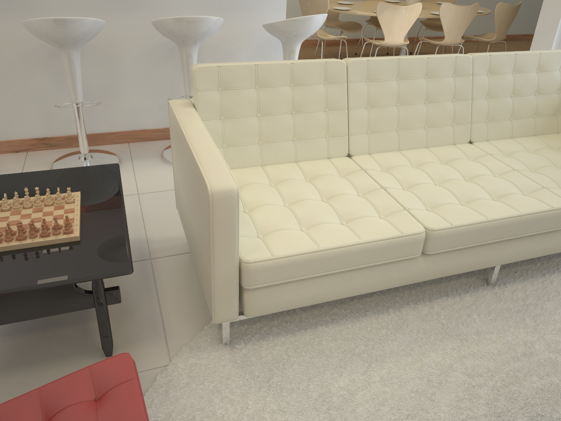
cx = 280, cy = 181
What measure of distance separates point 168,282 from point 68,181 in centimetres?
66

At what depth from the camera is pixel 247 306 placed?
6.01 feet

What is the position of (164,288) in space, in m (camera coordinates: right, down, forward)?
(-0.54, 0.49, 2.24)

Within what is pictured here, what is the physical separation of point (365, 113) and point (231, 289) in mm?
1254

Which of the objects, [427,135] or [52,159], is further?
[52,159]

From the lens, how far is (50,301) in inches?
66.3

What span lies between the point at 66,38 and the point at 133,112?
35.7 inches

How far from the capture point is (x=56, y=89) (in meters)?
3.38

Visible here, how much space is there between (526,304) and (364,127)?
1.14m

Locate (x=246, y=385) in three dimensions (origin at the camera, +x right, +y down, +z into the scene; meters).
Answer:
(-0.12, 0.74, 1.77)

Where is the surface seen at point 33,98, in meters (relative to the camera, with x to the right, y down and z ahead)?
(-1.71, -0.58, 3.36)

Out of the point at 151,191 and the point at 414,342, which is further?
the point at 151,191

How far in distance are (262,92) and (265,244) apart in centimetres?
84

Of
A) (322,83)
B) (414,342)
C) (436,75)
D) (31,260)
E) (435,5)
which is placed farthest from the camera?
(435,5)

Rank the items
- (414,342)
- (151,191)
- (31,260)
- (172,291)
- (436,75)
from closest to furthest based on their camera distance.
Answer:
(31,260), (414,342), (172,291), (436,75), (151,191)

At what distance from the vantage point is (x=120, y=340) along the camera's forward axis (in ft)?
6.40

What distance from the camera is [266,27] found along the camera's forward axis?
3275 mm

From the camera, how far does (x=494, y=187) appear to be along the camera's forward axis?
91.8 inches

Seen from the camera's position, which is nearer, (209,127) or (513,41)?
(209,127)

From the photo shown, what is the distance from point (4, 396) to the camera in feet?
5.57

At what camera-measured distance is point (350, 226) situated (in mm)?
1983

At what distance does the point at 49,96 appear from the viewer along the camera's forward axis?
11.1 feet

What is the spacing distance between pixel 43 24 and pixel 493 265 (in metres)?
2.66
